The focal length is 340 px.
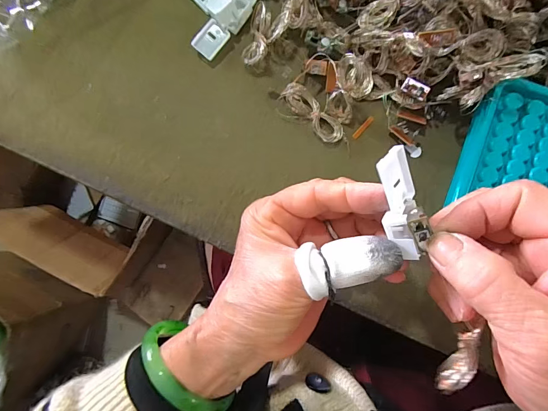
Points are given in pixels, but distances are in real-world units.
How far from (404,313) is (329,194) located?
0.434 feet

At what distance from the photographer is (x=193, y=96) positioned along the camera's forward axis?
280 millimetres

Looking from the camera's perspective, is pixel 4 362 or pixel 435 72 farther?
pixel 4 362

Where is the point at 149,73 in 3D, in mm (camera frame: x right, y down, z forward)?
(-102, -108, 286)

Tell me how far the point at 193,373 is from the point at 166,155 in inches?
6.37

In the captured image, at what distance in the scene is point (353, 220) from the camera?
208mm

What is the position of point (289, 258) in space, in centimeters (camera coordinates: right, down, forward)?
(0.8, 2.7, 17.5)

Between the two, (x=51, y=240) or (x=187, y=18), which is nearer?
(x=187, y=18)

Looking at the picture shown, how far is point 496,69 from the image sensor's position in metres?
0.227

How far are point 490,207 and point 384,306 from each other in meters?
0.127

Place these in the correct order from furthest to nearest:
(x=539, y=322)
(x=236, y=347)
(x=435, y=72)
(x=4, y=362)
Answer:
(x=4, y=362) → (x=435, y=72) → (x=236, y=347) → (x=539, y=322)

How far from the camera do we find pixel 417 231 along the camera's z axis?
15.9 cm

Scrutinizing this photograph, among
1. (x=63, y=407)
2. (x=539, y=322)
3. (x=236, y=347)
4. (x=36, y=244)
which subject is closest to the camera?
(x=539, y=322)

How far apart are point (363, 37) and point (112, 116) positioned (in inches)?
8.18

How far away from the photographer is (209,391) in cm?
21.3

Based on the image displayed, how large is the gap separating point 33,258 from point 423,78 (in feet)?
2.433

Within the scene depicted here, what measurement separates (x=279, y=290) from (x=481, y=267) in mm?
90

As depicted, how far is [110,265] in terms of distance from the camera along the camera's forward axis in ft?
2.395

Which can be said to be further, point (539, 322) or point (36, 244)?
point (36, 244)

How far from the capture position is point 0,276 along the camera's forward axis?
0.783 metres

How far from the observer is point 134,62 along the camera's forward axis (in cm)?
28.8

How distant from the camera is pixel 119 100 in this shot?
28.6 centimetres

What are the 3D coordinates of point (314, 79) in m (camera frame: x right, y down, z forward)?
(0.032, -0.101, 0.276)
